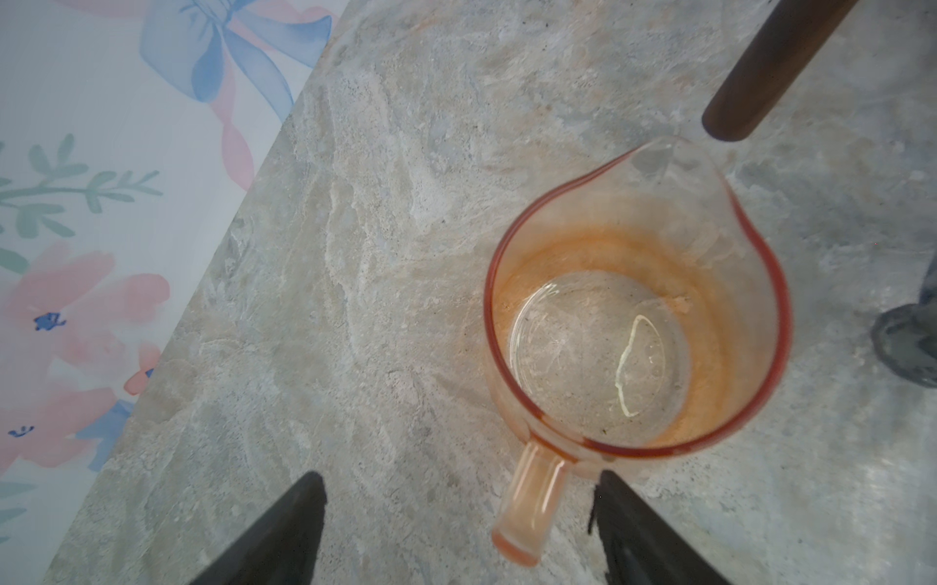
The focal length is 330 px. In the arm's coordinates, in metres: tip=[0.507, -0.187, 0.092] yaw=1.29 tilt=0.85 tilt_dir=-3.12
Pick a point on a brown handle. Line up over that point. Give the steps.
Brown handle: at (802, 23)
Going straight down, the gripper lands at: (508, 460)
Error right in the picture: about 0.125 m
Error up in the picture: about 0.142 m
Picture right, in the arm's axes = (cos(yaw), sin(yaw)) = (cos(1.29), sin(1.29)) = (0.277, 0.961)
Picture up, in the arm's axes = (-sin(yaw), cos(yaw)) = (-0.961, 0.277)
Move = error right * picture right + error up * picture up = 0.125 * (0.277, 0.961) + 0.142 * (-0.961, 0.277) = (-0.102, 0.159) m
New position = tip + move = (0.507, -0.187) + (-0.102, 0.159) = (0.405, -0.028) m
Length of the move = sqrt((-0.102)^2 + 0.159^2) = 0.189 m
Lined up already (within 0.02 m)? 0.189 >= 0.02, so no
